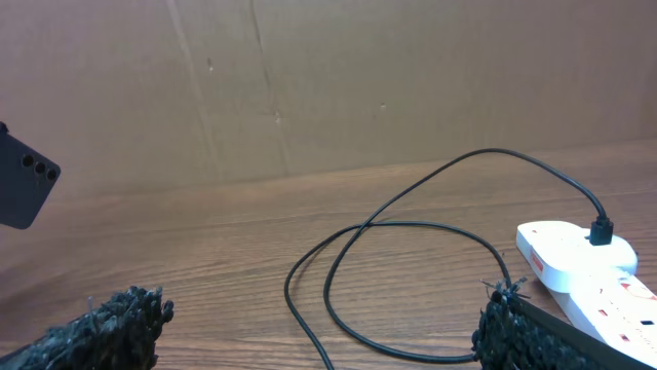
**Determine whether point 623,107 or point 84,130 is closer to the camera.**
point 623,107

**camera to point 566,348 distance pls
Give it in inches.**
about 2.5 inches

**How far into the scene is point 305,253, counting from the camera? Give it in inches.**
about 16.7 inches

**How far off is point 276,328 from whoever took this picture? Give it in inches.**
about 12.7 inches

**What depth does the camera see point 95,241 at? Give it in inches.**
about 21.7 inches

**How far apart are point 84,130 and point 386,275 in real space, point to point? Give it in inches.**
about 26.3 inches

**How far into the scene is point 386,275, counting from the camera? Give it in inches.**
about 14.3 inches

